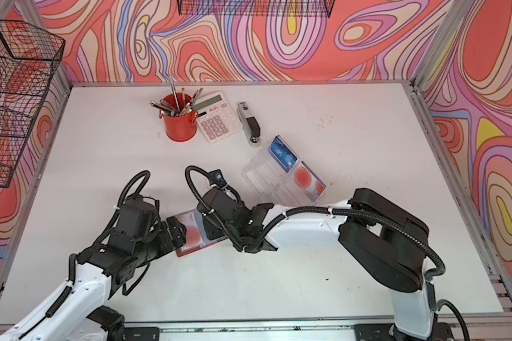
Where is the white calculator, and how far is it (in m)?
(221, 122), 1.114 m
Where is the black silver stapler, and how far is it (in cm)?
(252, 128), 105.5 cm
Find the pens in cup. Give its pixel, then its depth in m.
(178, 107), 1.056 m
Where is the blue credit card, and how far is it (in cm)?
(280, 151), 95.5 cm
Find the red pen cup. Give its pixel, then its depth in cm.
(179, 114), 98.9 cm
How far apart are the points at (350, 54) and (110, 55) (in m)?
0.783
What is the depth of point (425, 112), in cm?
123.4
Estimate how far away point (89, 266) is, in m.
0.585
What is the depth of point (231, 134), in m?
1.100
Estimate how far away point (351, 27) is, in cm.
113.3
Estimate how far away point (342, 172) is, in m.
1.034
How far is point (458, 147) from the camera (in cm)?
107.5
